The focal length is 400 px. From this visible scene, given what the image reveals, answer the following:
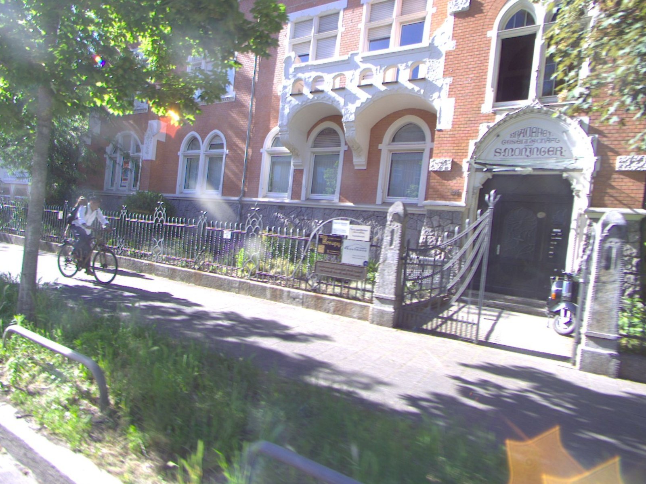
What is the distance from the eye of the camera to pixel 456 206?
10.5 metres

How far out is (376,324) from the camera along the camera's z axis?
6411mm

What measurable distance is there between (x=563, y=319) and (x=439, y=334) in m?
2.86

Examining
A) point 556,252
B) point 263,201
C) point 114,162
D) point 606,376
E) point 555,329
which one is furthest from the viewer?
point 114,162

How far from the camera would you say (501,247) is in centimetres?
1043

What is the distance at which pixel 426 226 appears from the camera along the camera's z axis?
10940mm

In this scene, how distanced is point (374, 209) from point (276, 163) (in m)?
4.87

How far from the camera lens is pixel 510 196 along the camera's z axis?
10.4 metres

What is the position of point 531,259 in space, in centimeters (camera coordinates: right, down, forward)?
(515, 42, 1018)

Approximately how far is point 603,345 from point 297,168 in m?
11.2

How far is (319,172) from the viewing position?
14.7m

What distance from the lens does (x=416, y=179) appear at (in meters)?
12.9

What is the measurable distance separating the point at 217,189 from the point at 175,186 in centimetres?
218

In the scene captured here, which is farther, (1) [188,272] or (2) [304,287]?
(1) [188,272]

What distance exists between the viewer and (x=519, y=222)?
10.3 m

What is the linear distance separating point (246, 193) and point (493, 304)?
9.89m

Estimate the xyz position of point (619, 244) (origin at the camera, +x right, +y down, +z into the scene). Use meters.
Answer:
(3.57, 0.03, 5.02)

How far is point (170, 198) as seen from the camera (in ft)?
59.0

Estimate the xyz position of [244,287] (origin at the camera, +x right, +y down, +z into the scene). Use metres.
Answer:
(-1.57, 0.88, 7.89)

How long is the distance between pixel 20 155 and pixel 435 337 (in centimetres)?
2072

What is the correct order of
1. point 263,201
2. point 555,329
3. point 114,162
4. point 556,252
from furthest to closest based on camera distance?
point 114,162 → point 263,201 → point 556,252 → point 555,329

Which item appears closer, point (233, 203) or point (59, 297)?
point (59, 297)

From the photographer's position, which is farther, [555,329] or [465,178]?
[465,178]
